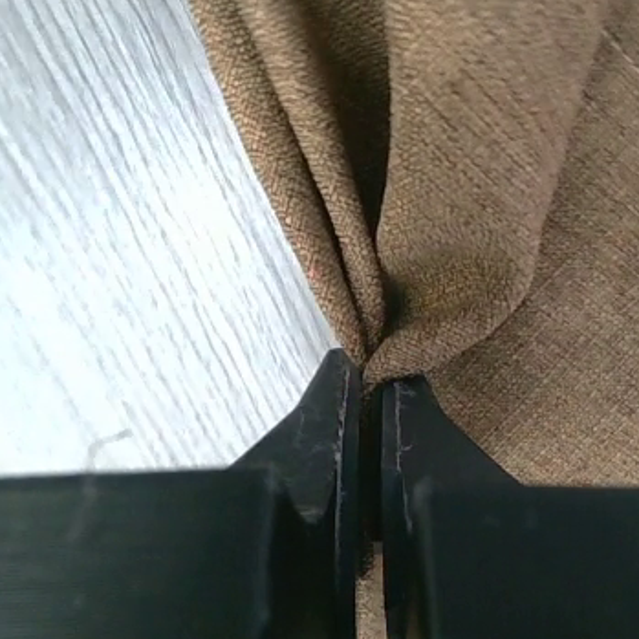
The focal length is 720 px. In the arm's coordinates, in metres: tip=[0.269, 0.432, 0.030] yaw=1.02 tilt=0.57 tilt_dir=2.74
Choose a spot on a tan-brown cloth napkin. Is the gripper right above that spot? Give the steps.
Tan-brown cloth napkin: pixel (605, 118)
Going straight down, the gripper lands at: (382, 349)
Gap right in the image ≈ 0.042 m
Gap up in the image ≈ 0.052 m
Image right, in the arm's axes = (cos(yaw), sin(yaw)) = (cos(1.02), sin(1.02)) = (0.523, 0.852)
Image up, in the arm's axes = (-sin(yaw), cos(yaw)) = (-0.852, 0.523)
Move = gap right * image right + gap up * image up = 0.042 * (0.523, 0.852) + 0.052 * (-0.852, 0.523) = (-0.022, 0.063) m
Target = tip + move = (0.269, 0.432) + (-0.022, 0.063) = (0.247, 0.495) m
Distance to move = sqrt((-0.022)^2 + 0.063^2) = 0.067 m
Lined up (within 0.02 m)? 0.067 >= 0.02, so no
